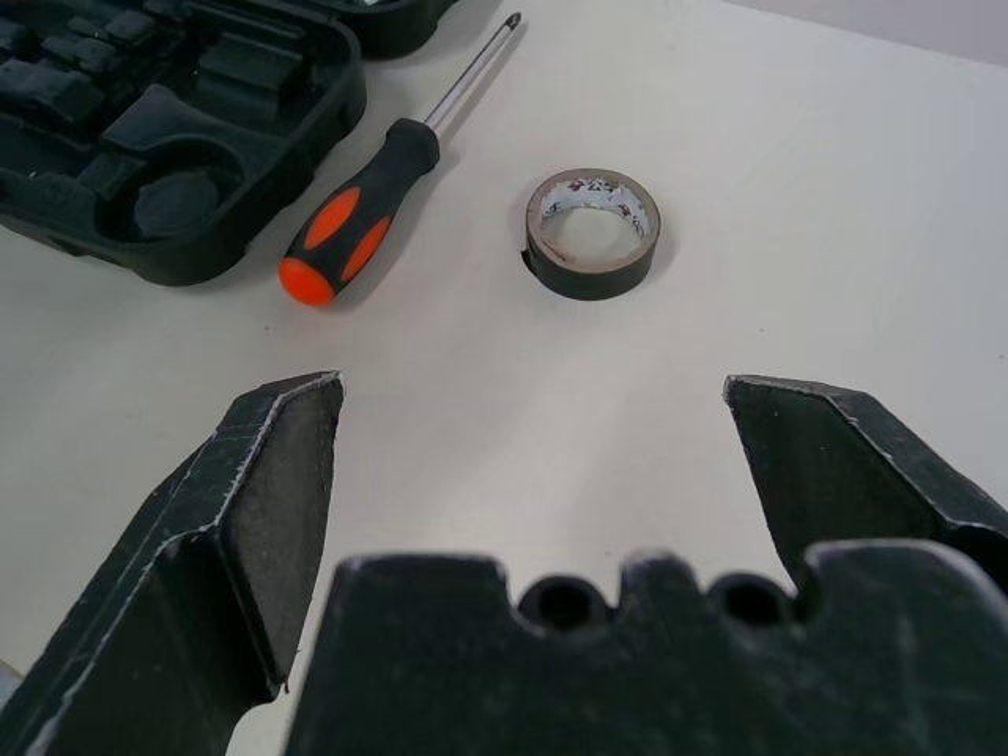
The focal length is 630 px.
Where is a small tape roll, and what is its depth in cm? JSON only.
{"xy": [586, 188], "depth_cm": 27.8}
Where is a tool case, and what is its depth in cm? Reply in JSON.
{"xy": [166, 122], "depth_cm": 26.8}
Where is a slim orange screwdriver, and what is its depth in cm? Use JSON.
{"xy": [340, 237], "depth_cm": 24.9}
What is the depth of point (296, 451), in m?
0.078
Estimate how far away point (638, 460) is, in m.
0.229
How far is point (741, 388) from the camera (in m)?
0.098
